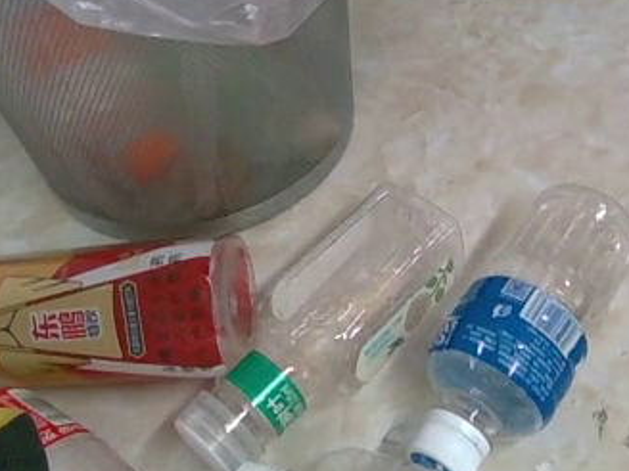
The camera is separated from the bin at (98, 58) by 36 cm.
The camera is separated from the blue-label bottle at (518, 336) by 33 cm.
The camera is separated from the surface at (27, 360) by 38 cm.
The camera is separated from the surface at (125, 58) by 36 cm.
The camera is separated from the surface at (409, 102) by 53 cm.
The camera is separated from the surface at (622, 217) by 37 cm.
